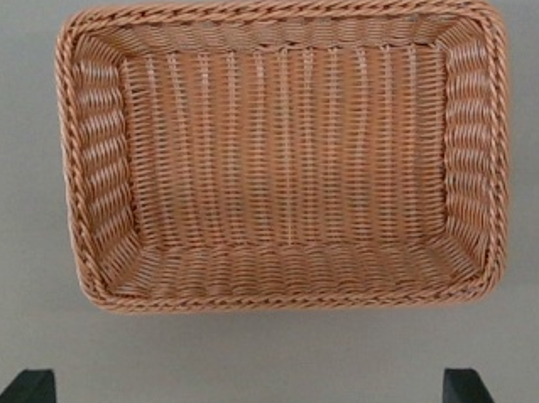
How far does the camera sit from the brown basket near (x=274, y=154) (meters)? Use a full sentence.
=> Relative to the camera, the brown basket near (x=274, y=154) sits at a depth of 0.565m.
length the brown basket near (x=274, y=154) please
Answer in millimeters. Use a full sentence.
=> Taking its longest dimension, the brown basket near (x=274, y=154) measures about 339mm.
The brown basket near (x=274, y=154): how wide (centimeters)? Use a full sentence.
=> From the image, the width of the brown basket near (x=274, y=154) is estimated at 23.7cm.
